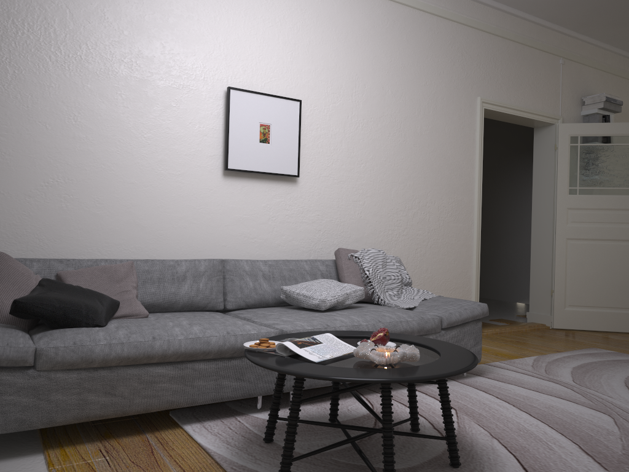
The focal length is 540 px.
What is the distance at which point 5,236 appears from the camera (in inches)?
122

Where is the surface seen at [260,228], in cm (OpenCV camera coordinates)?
(-55, -6, 395)

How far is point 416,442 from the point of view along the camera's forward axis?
2.39 meters

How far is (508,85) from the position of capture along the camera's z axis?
17.7 feet

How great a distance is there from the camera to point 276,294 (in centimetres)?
358

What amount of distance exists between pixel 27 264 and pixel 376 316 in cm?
192

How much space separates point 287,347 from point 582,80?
5346 mm

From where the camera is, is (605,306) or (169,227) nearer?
(169,227)

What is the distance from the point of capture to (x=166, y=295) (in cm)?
318

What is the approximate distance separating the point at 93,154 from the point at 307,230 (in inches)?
62.3

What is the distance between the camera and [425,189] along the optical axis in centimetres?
481

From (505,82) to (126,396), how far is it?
14.9ft

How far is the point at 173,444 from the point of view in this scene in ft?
7.61

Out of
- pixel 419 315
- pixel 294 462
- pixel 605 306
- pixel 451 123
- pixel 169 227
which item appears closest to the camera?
pixel 294 462

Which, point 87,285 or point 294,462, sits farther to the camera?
point 87,285

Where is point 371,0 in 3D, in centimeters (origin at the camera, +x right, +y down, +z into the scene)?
(29, -194, 447)

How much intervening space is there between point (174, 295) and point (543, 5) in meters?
4.42

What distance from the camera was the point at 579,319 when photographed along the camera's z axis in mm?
5675

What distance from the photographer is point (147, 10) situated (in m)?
3.50

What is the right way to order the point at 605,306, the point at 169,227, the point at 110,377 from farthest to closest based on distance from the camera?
the point at 605,306, the point at 169,227, the point at 110,377

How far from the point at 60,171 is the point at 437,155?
3.05 meters

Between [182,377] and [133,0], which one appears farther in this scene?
[133,0]

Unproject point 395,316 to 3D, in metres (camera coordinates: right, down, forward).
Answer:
(0.35, 0.48, 3.24)
